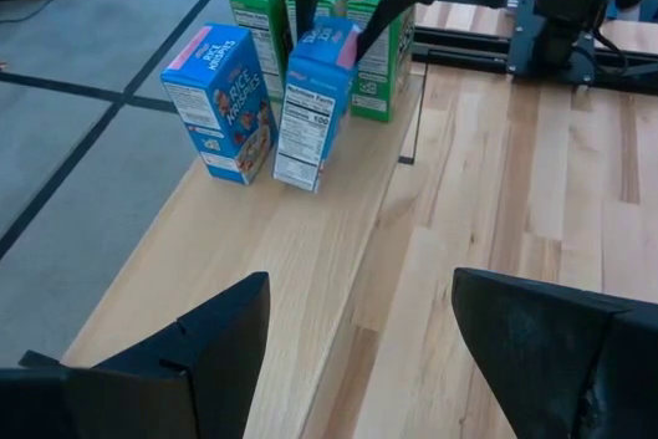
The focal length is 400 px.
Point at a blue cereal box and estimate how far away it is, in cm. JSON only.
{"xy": [212, 78], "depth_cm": 29.4}
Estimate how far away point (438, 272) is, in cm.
48.0
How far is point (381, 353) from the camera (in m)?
0.435
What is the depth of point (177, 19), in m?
2.392
